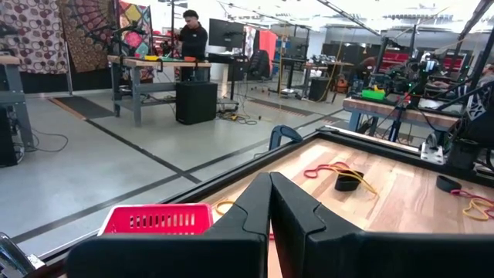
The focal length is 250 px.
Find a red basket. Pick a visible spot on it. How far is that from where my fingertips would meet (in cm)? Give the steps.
Where the fingertips would meet: pixel (271, 185), depth ≈ 11.0 cm
Red basket: pixel (154, 218), depth ≈ 29.0 cm
Forward = object depth - fingertip depth = 29.0 - 11.0 = 18.0 cm
Right of the fingertips ≈ -11.9 cm
Down from the fingertips ≈ 7.1 cm
Straight-line distance = √(forward² + right² + down²) = √(18.0² + (-11.9)² + 7.1²) = 22.7 cm
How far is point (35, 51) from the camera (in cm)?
366.2
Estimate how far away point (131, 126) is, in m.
3.337
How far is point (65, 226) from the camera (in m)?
1.524
